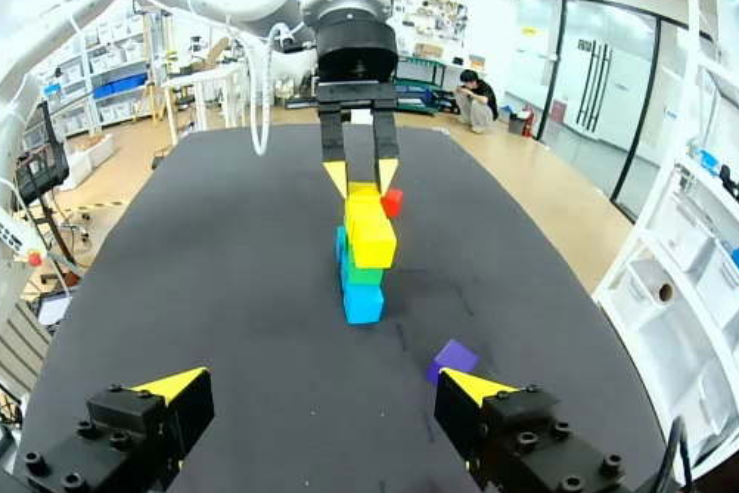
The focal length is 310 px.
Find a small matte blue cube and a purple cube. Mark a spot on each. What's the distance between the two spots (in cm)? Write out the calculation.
Small matte blue cube: at (363, 300), depth ≈ 27.6 cm
Purple cube: at (455, 356), depth ≈ 23.2 cm
Gap across the image ≈ 8.4 cm
Depth gap = 27.6 - 23.2 = 4.4 cm
Total distance = √(gap across the image² + depth gap²) = √(8.4² + 4.4²) = 9.5 cm
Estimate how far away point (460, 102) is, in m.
3.414
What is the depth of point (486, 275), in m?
0.349
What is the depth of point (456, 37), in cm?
349.3
